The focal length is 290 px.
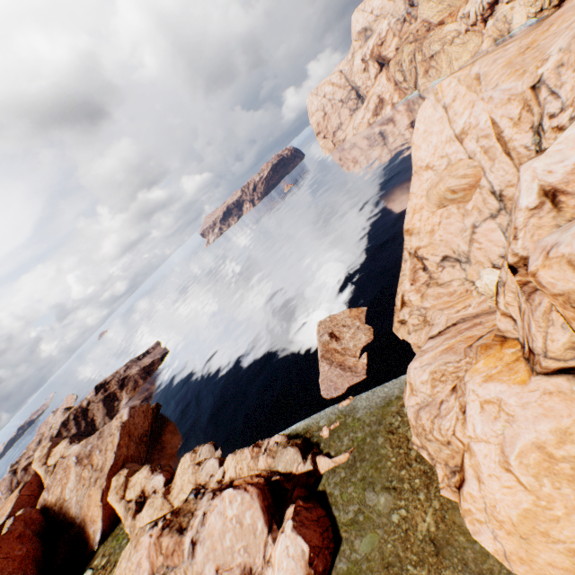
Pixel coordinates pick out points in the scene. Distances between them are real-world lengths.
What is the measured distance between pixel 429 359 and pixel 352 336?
16.9m

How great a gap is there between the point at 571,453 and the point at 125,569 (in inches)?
1296

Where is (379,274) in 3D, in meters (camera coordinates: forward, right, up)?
(46.06, 14.75, 2.09)

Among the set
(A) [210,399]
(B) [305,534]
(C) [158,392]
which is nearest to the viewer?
(B) [305,534]

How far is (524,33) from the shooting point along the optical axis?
19.7m

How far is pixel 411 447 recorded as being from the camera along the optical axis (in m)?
22.4

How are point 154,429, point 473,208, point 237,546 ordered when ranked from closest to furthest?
1. point 237,546
2. point 473,208
3. point 154,429

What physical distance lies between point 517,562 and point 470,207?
23.9m

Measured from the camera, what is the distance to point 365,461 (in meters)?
24.1

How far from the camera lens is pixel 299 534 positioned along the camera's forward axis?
20.4 meters

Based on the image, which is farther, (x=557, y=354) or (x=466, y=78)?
(x=466, y=78)

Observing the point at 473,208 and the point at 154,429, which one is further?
the point at 154,429

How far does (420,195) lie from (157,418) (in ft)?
220

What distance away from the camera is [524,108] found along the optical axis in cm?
1673

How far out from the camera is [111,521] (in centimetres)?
4459

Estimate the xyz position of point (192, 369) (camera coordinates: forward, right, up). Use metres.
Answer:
(70.69, -23.30, -20.21)

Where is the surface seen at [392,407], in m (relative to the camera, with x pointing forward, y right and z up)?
(27.34, 9.95, -11.41)

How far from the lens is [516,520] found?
13.2 metres

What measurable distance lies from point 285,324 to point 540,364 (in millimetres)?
44751

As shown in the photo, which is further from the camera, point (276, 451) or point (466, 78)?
point (276, 451)

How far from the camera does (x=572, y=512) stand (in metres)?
11.6

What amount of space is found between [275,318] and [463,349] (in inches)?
1691

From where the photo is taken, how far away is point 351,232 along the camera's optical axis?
64.3m
